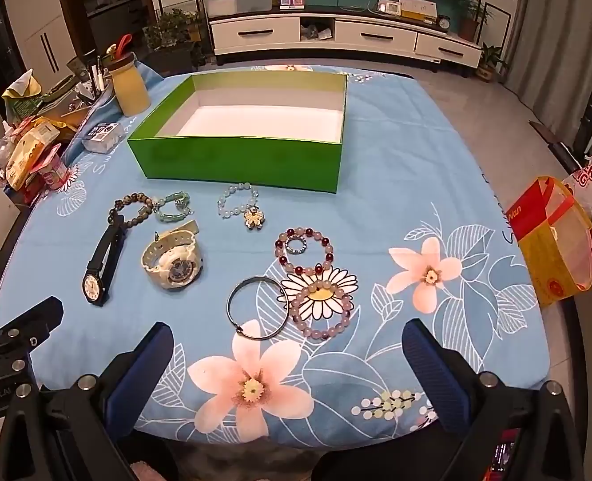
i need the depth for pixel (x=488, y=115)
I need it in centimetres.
134.8 cm
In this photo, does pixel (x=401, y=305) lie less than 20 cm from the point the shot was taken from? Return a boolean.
False
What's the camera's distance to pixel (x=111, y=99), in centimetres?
43.0 cm
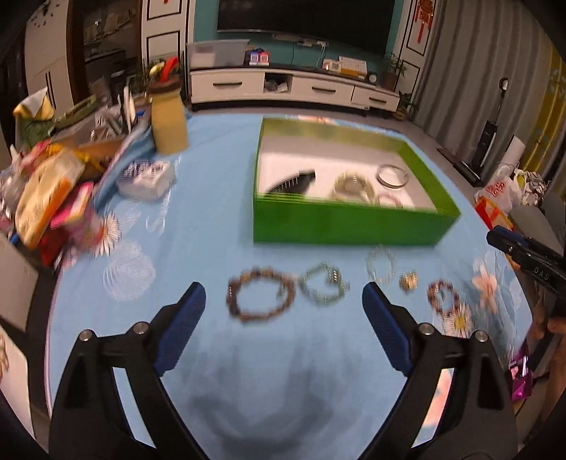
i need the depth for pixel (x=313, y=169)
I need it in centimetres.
36.0 cm
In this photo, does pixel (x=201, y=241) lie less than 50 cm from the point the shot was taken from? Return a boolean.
True
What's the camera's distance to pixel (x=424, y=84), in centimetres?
185.1 cm
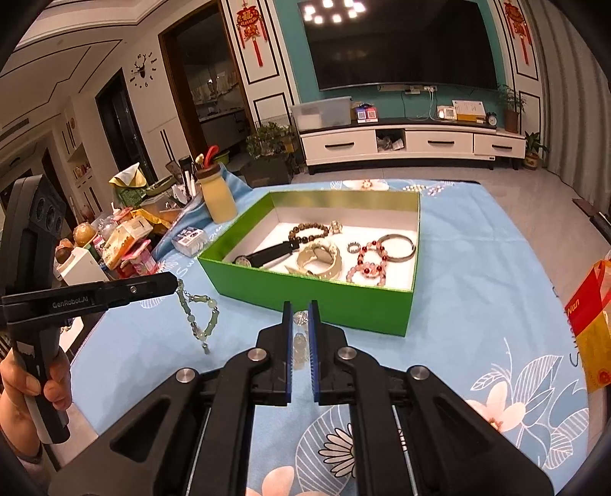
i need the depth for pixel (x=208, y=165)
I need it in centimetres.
49.9 cm
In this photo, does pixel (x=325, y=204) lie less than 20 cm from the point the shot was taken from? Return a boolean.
False
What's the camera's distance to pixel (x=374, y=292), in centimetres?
19.8 cm
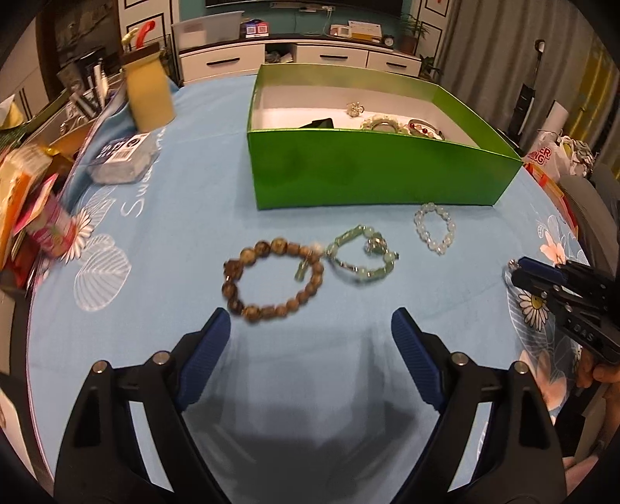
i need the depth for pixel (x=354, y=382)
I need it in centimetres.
12.3 cm
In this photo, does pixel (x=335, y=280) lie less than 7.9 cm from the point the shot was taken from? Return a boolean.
False
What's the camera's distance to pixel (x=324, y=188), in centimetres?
18.0 cm
